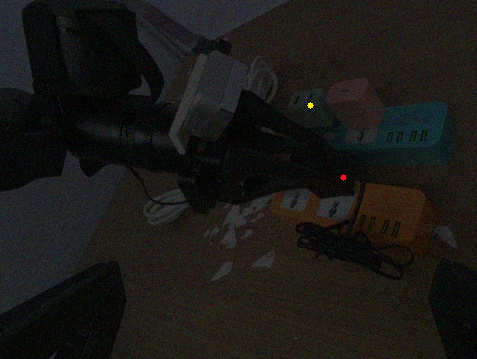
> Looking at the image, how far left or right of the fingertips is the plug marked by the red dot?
5.5 cm right
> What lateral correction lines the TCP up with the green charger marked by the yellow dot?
3.3 cm right
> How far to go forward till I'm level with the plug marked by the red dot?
approximately 17.4 cm
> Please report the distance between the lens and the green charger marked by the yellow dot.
approximately 33.9 cm
